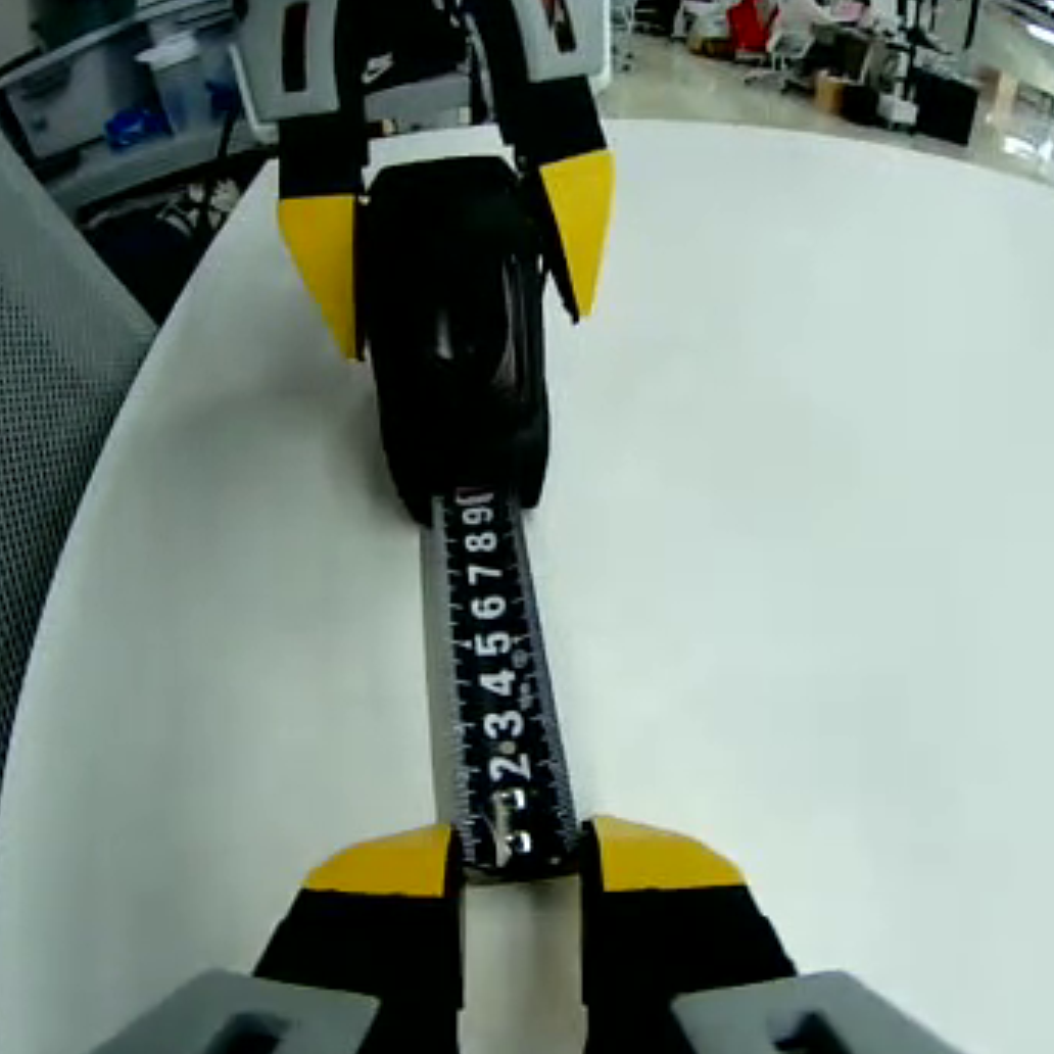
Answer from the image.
1. From where this photo was taken, how far away is the tape measure at (513,819)?
[A] 60 millimeters
[B] 84 millimeters
[C] 43 millimeters
[D] 118 millimeters
D
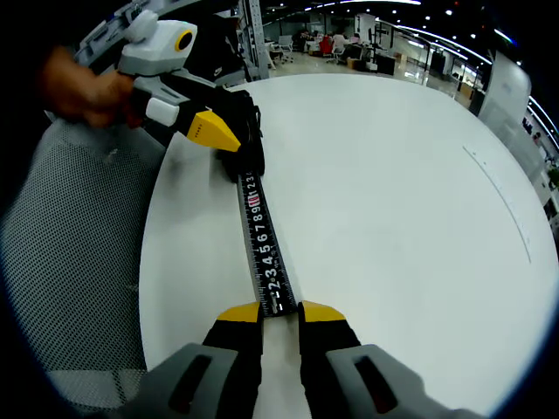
2. From where this photo was taken, how far away is the tape measure at (271,278)?
[A] 125 millimeters
[B] 73 millimeters
A
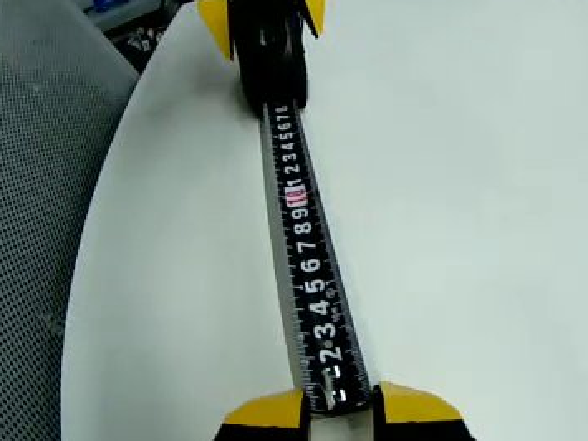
3. From where this photo was taken, how far away is the black tape measure at (337,385)?
[A] 69 millimeters
[B] 116 millimeters
[C] 193 millimeters
B
